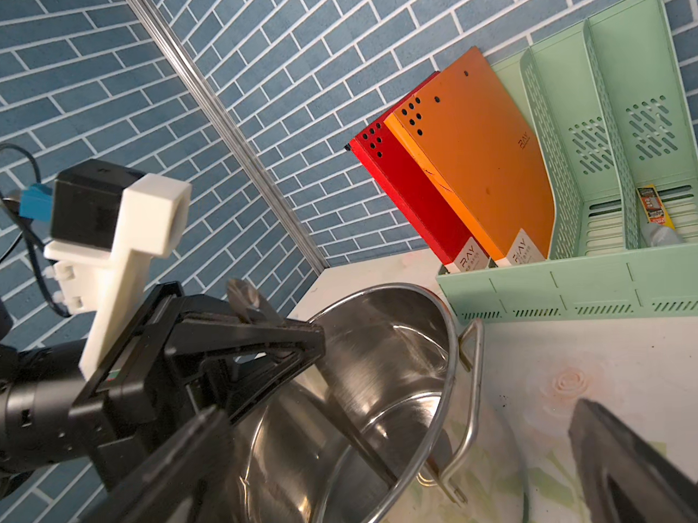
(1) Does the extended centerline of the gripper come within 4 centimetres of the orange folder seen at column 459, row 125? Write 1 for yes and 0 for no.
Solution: 0
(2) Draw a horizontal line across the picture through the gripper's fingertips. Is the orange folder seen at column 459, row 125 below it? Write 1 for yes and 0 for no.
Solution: 0
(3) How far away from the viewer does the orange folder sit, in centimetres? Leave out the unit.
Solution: 47.0
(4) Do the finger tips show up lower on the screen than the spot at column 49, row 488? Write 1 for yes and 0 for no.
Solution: 0
